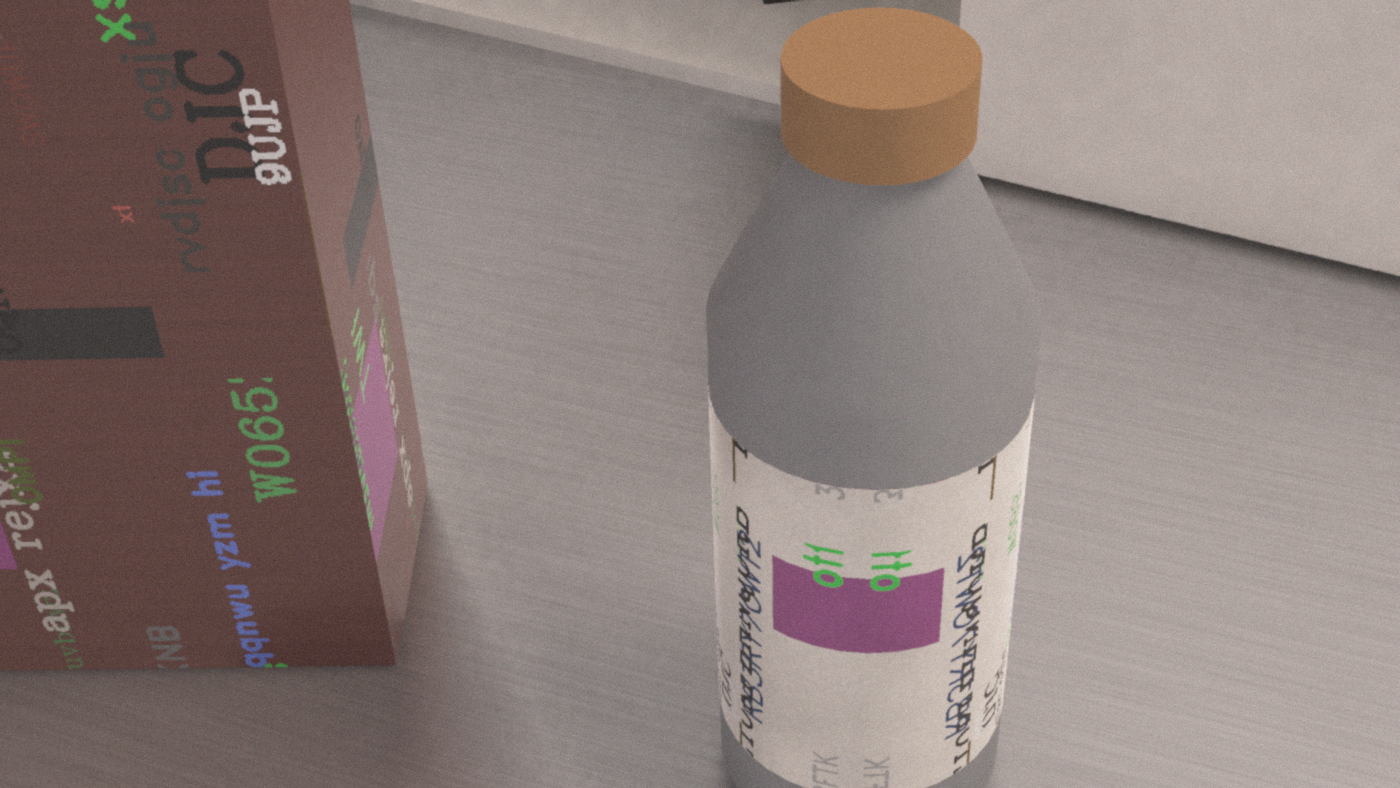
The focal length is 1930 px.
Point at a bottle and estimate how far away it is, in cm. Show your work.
Pixel: (869, 424)
Endpoints: (709, 398), (1033, 398)
Size in pixels = 1033 − 709 = 324 px
Real size ≈ 5.3 cm
Distance = focal length × real size / size in pixels = 1930 × 5.3 / 324 = 31.6 cm
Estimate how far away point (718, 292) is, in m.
0.315
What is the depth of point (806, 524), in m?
0.315
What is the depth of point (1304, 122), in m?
0.481
